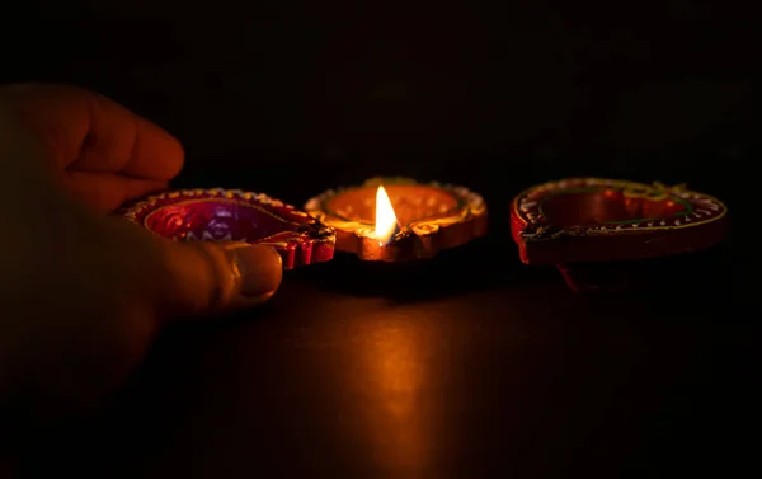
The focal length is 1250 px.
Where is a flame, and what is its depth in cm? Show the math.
Position in the image: (385, 217)
Endpoints: (382, 187), (386, 243)
Size in the image = √((386 − 382)² + (243 − 187)²) = 56 px
Real size ≈ 1.9 cm
Depth = focal length × real size ÷ size in the image = 1250 × 1.9 ÷ 56 = 42.4 cm
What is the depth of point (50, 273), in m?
0.324
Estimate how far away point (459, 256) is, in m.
0.455
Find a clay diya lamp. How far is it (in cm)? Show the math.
Position in the image: (612, 226)
Endpoints: (513, 231), (727, 221)
Size in the image = √((727 − 513)² + (231 − 221)²) = 214 px
Real size ≈ 7.0 cm
Depth = focal length × real size ÷ size in the image = 1250 × 7.0 ÷ 214 = 40.9 cm
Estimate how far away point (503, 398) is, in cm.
35.5
